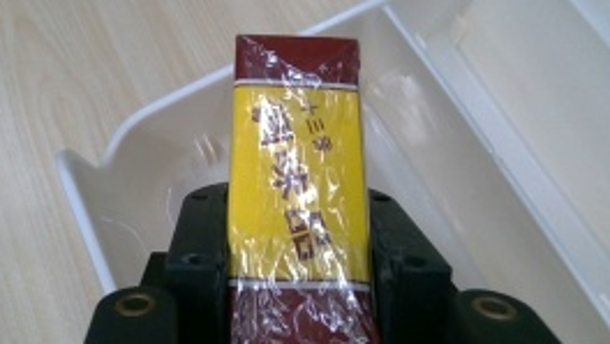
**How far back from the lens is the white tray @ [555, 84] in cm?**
21.4 cm.

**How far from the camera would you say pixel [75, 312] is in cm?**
19.6 cm.

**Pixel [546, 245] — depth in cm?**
20.9 cm.

